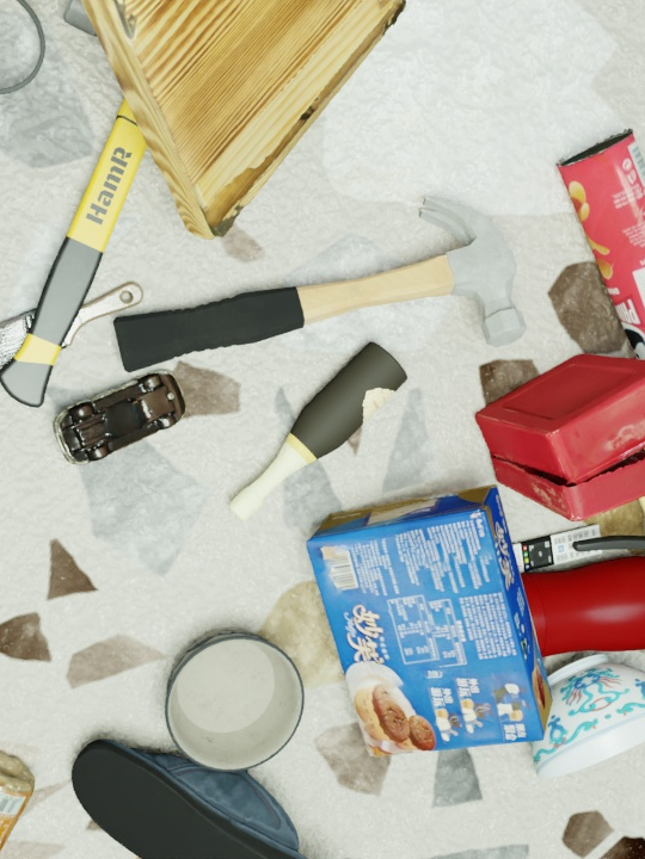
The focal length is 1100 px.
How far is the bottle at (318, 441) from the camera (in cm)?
91.6
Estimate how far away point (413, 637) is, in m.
0.883
